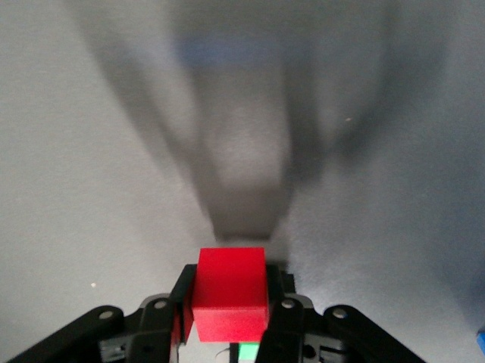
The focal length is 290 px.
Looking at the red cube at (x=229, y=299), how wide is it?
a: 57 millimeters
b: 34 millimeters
b: 34 millimeters
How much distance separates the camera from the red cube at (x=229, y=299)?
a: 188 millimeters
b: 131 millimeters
b: 131 millimeters
